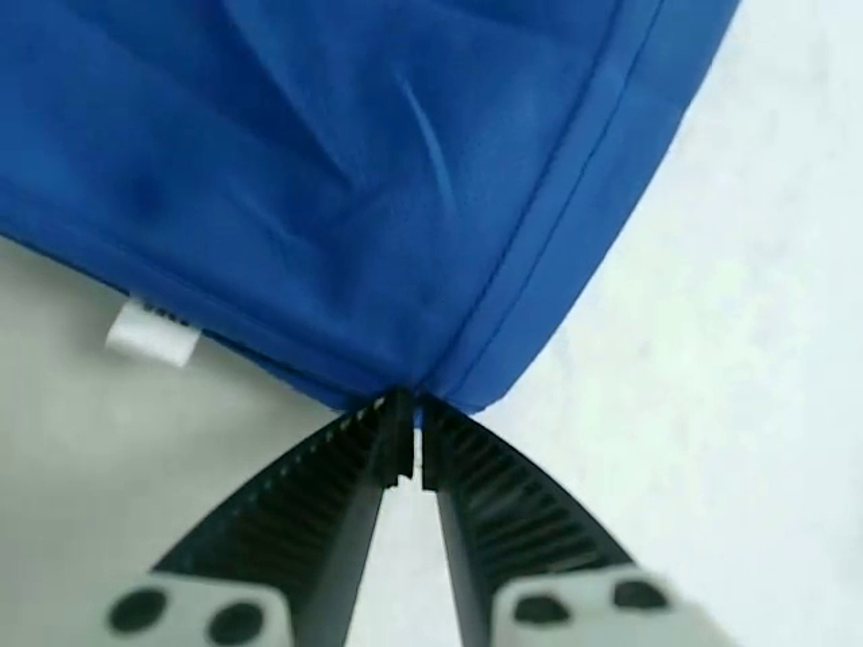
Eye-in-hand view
Checking: how far is the blue shirt @ (x=366, y=177) from the small white label @ (x=153, y=333)? [centimetres] No need to be exact.
5
Tell me the distance from the viewpoint to the small white label. [centimetres] No need to be exact.
12
Depth to the blue shirt, please. [centimetres] No need to be exact.
13
